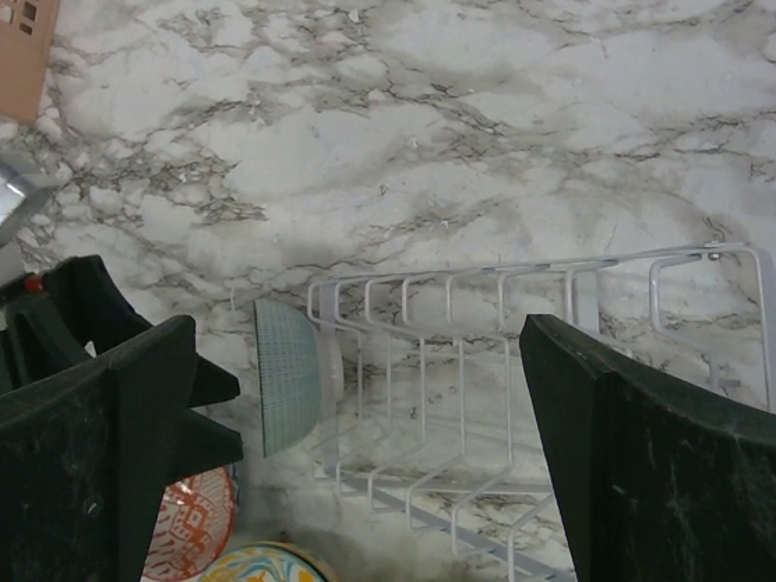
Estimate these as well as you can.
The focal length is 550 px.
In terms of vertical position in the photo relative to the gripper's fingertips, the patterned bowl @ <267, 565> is further down.
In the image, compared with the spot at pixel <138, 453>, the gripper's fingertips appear higher.
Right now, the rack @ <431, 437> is 30.2 centimetres from the gripper tips.
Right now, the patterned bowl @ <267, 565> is 31.3 centimetres from the gripper tips.
